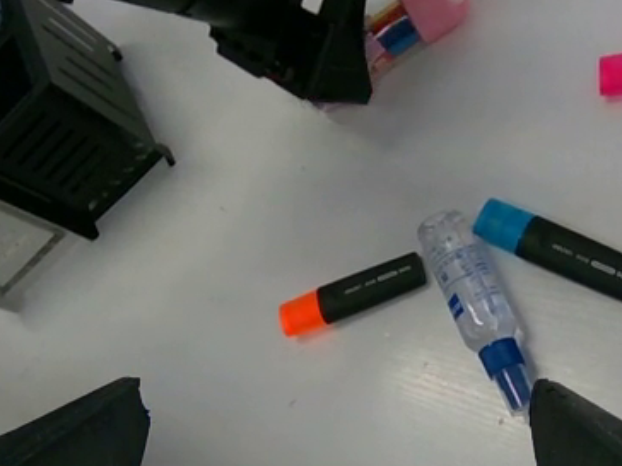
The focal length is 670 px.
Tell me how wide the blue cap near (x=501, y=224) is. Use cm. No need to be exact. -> Probably around 3 cm.
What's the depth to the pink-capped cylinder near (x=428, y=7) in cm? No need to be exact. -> The pink-capped cylinder near (x=428, y=7) sits about 46 cm away.
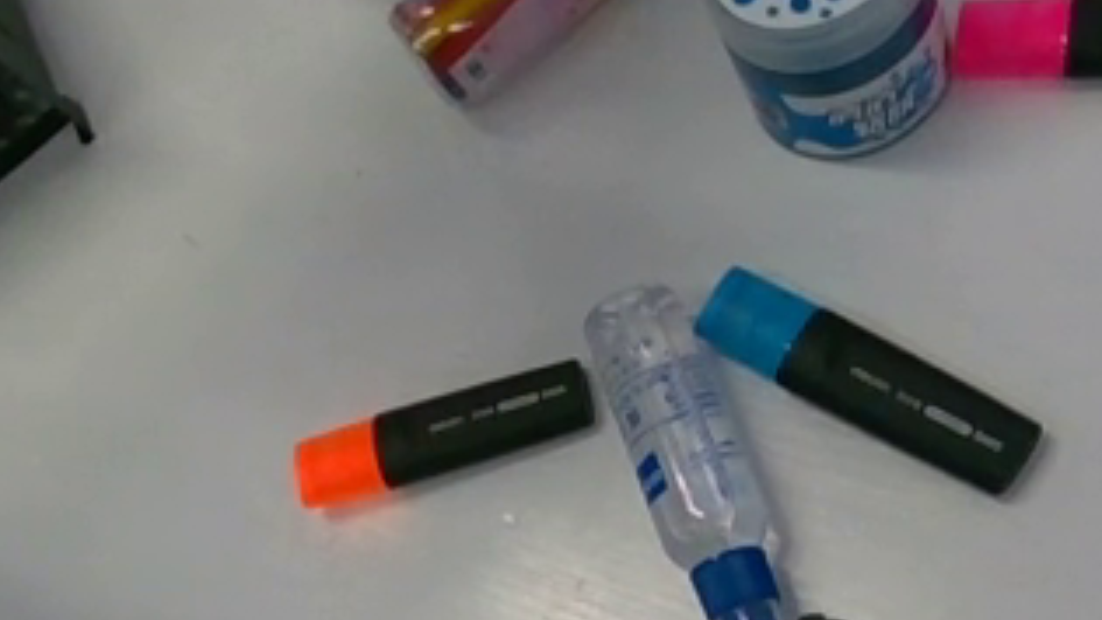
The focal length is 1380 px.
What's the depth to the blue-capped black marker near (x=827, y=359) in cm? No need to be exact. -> The blue-capped black marker near (x=827, y=359) sits about 40 cm away.
